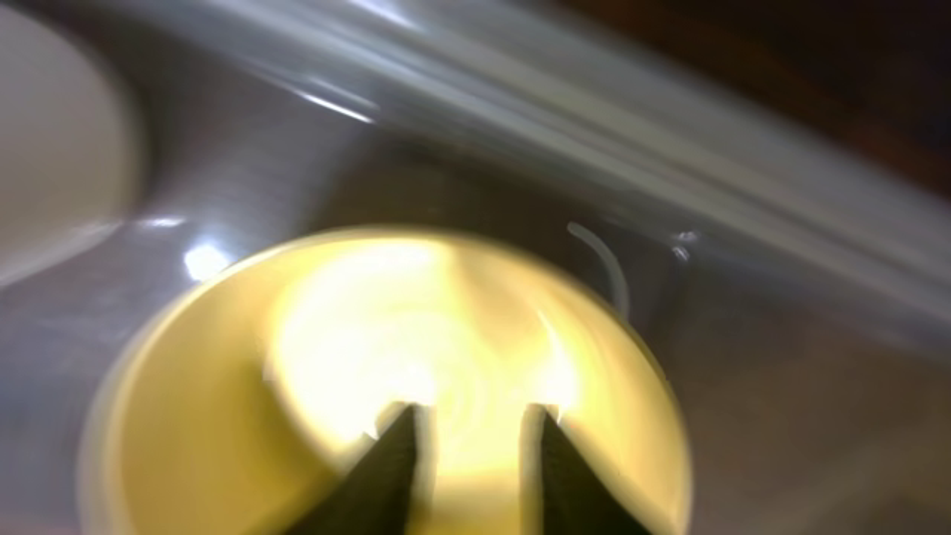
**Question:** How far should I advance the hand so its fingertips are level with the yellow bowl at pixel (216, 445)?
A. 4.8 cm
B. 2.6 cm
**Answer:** B

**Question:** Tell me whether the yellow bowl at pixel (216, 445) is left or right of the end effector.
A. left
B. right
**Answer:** A

